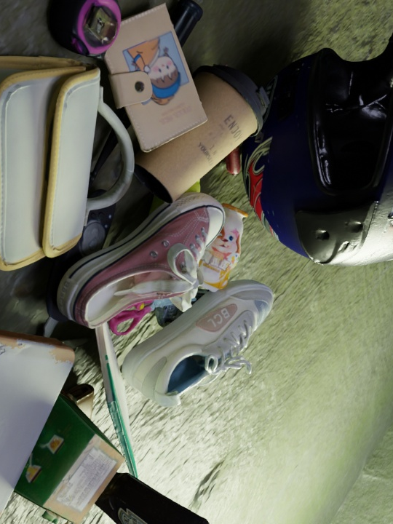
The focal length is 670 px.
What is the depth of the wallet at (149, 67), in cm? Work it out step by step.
Edges: (127, 18), (172, 140)
Real size parallel to the image plane ≈ 11.9 cm
Size in pixels = sqrt((172 - 127)^2 + (140 - 18)^2) = 130 px
Distance from the camera = focal length * real size / size in pixels = 670 * 11.9 / 130 = 61.3 cm
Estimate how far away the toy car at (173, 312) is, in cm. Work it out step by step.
Edges: (154, 314), (209, 291)
Real size parallel to the image plane ≈ 7.9 cm
Size in pixels = sqrt((209 - 154)^2 + (314 - 291)^2) = 60 px
Distance from the camera = focal length * real size / size in pixels = 670 * 7.9 / 60 = 88.2 cm
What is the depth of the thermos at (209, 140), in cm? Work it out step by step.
Edges: (247, 76), (147, 187)
Real size parallel to the image plane ≈ 15.5 cm
Size in pixels = sqrt((247 - 147)^2 + (187 - 76)^2) = 149 px
Distance from the camera = focal length * real size / size in pixels = 670 * 15.5 / 149 = 69.7 cm
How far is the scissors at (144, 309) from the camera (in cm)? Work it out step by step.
Edges: (108, 326), (175, 306)
Real size parallel to the image plane ≈ 8.5 cm
Size in pixels = sqrt((175 - 108)^2 + (326 - 306)^2) = 70 px
Distance from the camera = focal length * real size / size in pixels = 670 * 8.5 / 70 = 81.4 cm
